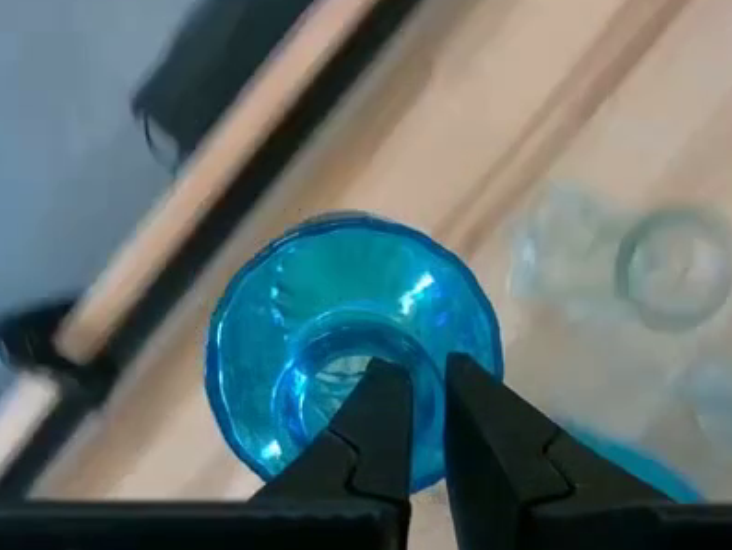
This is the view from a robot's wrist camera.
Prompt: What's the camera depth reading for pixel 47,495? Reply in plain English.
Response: It's roughly 37.1 cm from the lens.

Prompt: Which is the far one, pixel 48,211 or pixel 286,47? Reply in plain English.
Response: It's pixel 48,211.

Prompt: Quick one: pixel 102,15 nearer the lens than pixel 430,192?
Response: no

